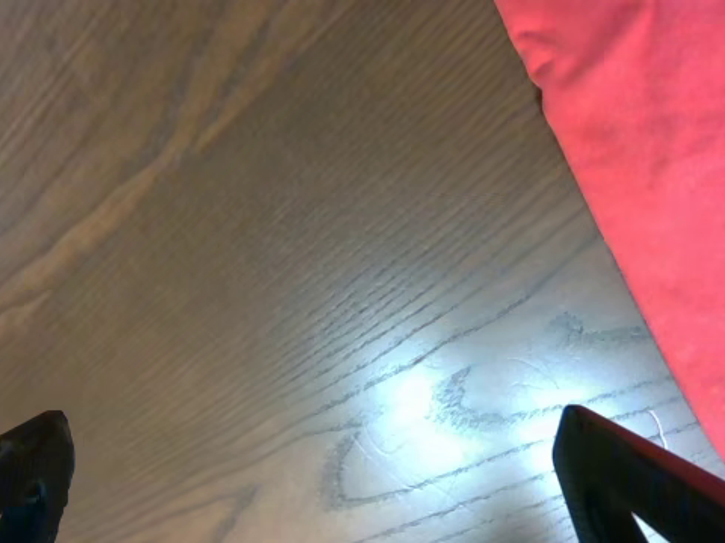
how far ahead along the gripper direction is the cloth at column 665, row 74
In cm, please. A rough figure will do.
~14 cm.
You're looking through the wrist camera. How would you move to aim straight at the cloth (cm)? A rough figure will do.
15 cm to the right, 6 cm up.
